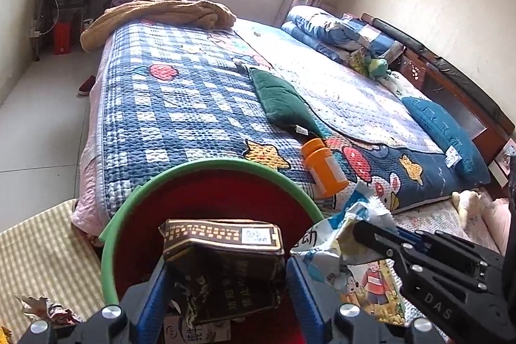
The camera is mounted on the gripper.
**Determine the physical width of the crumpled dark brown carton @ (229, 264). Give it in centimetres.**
Best guess: 4.9 centimetres.

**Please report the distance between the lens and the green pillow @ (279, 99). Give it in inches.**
About 24.8 inches from the camera.

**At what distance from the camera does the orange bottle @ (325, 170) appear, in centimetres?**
Looks like 47.3 centimetres.

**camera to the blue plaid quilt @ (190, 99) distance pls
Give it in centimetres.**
Approximately 54.7 centimetres.

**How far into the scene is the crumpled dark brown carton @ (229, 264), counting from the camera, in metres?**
Maybe 0.109 metres.

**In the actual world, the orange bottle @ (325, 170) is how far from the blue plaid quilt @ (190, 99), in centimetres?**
About 32.5 centimetres.

